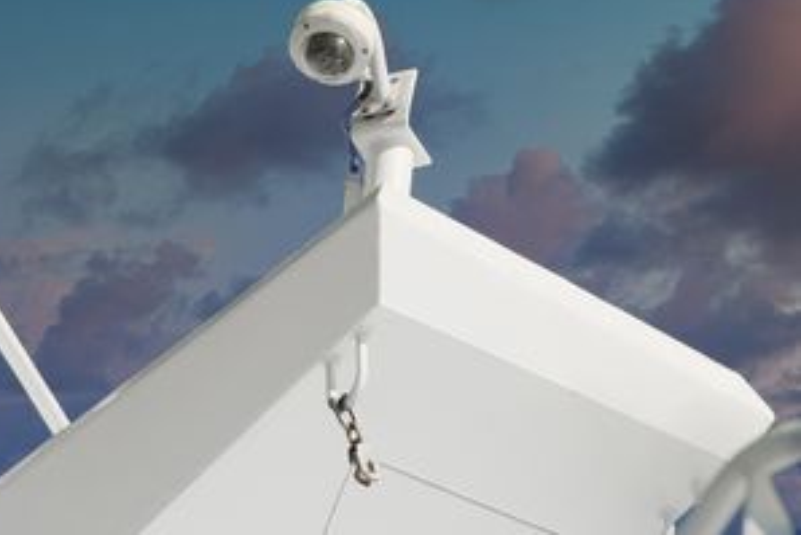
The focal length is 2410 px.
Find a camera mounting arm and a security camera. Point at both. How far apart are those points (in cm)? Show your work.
Camera mounting arm: pixel (385, 135), depth ≈ 385.1 cm
Security camera: pixel (340, 44), depth ≈ 385.7 cm
Difference across the image ≈ 16.3 cm
Depth difference = 385.7 - 385.1 = 0.6 cm
Distance = √(difference across the image² + depth difference²) = √(16.3² + 0.6²) = 16.3 cm
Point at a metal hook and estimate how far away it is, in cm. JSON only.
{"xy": [356, 377], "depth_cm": 301.4}
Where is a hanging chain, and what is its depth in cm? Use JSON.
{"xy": [353, 442], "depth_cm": 302.5}
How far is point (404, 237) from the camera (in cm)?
303.1
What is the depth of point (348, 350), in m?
3.03
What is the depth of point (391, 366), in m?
3.08
